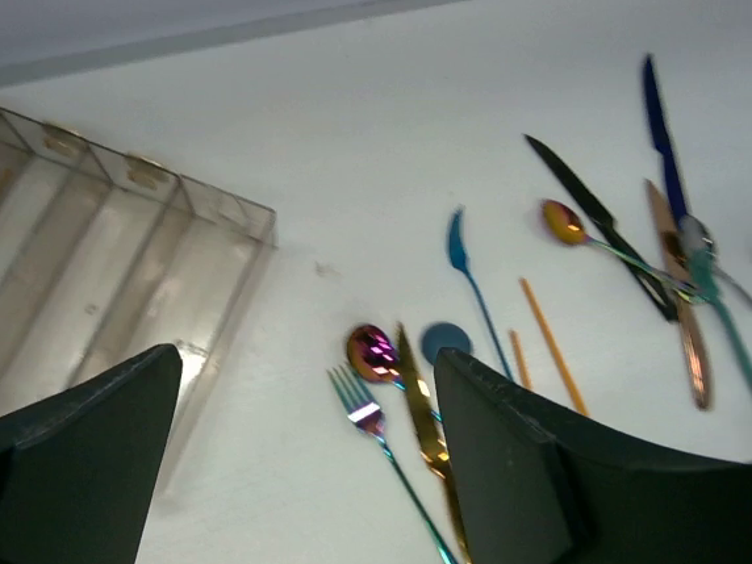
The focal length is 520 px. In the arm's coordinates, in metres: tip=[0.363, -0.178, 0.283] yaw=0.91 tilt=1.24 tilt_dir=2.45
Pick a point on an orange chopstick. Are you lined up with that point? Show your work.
Orange chopstick: pixel (534, 305)
Spot straight below the gripper: (289, 437)
Gap right in the image ≈ 0.207 m
Gap up in the image ≈ 0.112 m
Image right, in the arm's axes = (cos(yaw), sin(yaw)) = (cos(0.91), sin(0.91)) = (0.614, 0.790)
Image up, in the arm's axes = (-sin(yaw), cos(yaw)) = (-0.790, 0.614)
Move = gap right × image right + gap up × image up = 0.207 × (0.614, 0.790) + 0.112 × (-0.790, 0.614) = (0.039, 0.232) m
Goal = tip + move = (0.363, -0.178) + (0.039, 0.232) = (0.402, 0.054) m
Distance to move = √(0.039² + 0.232²) = 0.235 m
Lined up (within 0.02 m)? 0.235 ≥ 0.02, so no
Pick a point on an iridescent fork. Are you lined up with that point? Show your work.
Iridescent fork: pixel (364, 413)
Spot straight below the gripper: (289, 437)
Gap right in the image ≈ 0.057 m
Gap up in the image ≈ 0.018 m
Image right, in the arm's axes = (cos(yaw), sin(yaw)) = (cos(0.91), sin(0.91)) = (0.614, 0.790)
Image up, in the arm's axes = (-sin(yaw), cos(yaw)) = (-0.790, 0.614)
Move = gap right × image right + gap up × image up = 0.057 × (0.614, 0.790) + 0.018 × (-0.790, 0.614) = (0.021, 0.056) m
Goal = tip + move = (0.363, -0.178) + (0.021, 0.056) = (0.384, -0.122) m
Distance to move = √(0.021² + 0.056²) = 0.060 m
Lined up (within 0.02 m)? 0.060 ≥ 0.02, so no
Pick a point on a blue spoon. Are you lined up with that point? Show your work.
Blue spoon: pixel (458, 257)
Spot straight below the gripper: (289, 437)
Gap right in the image ≈ 0.143 m
Gap up in the image ≈ 0.154 m
Image right, in the arm's axes = (cos(yaw), sin(yaw)) = (cos(0.91), sin(0.91)) = (0.614, 0.790)
Image up, in the arm's axes = (-sin(yaw), cos(yaw)) = (-0.790, 0.614)
Move = gap right × image right + gap up × image up = 0.143 × (0.614, 0.790) + 0.154 × (-0.790, 0.614) = (-0.034, 0.208) m
Goal = tip + move = (0.363, -0.178) + (-0.034, 0.208) = (0.329, 0.030) m
Distance to move = √((-0.034)² + 0.208²) = 0.211 m
Lined up (within 0.02 m)? 0.211 ≥ 0.02, so no
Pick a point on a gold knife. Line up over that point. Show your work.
Gold knife: pixel (694, 351)
Spot straight below the gripper: (289, 437)
Gap right in the image ≈ 0.343 m
Gap up in the image ≈ 0.073 m
Image right, in the arm's axes = (cos(yaw), sin(yaw)) = (cos(0.91), sin(0.91)) = (0.614, 0.790)
Image up, in the arm's axes = (-sin(yaw), cos(yaw)) = (-0.790, 0.614)
Move = gap right × image right + gap up × image up = 0.343 × (0.614, 0.790) + 0.073 × (-0.790, 0.614) = (0.153, 0.316) m
Goal = tip + move = (0.363, -0.178) + (0.153, 0.316) = (0.516, 0.138) m
Distance to move = √(0.153² + 0.316²) = 0.351 m
Already lined up (within 0.02 m)? 0.351 ≥ 0.02, so no
